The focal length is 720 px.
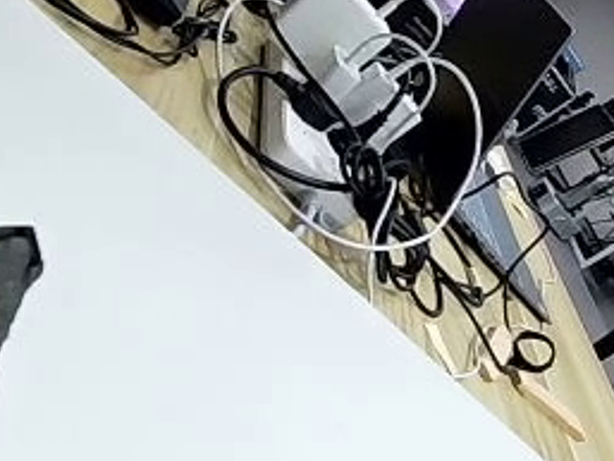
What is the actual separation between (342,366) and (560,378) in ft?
1.61

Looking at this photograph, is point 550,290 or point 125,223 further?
point 550,290

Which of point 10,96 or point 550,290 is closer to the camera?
point 10,96

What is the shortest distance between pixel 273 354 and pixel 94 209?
0.359 feet

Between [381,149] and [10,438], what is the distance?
1.325ft

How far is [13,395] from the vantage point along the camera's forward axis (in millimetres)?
235

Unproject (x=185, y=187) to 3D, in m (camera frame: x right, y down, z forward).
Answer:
(-0.063, -0.023, 0.384)

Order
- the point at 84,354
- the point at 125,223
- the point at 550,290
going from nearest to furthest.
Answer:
the point at 84,354
the point at 125,223
the point at 550,290

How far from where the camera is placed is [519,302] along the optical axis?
2.859ft

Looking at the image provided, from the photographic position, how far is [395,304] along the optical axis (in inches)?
21.51

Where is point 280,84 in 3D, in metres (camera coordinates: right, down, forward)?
(-0.018, -0.106, 0.526)

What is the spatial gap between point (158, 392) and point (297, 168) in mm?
236

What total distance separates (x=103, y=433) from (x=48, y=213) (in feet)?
0.30

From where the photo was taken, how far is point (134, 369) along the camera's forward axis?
282 millimetres

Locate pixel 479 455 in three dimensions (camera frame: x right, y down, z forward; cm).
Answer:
(11.8, 15.4, 48.4)

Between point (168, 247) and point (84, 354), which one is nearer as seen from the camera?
point (84, 354)

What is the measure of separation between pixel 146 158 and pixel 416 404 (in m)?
0.23

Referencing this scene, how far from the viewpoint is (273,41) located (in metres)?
0.62

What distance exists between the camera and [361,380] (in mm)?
413

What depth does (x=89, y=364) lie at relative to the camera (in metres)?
0.27

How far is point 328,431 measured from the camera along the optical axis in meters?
0.36

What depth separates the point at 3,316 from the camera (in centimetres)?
8.3

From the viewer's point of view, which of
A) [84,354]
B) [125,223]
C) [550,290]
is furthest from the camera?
[550,290]
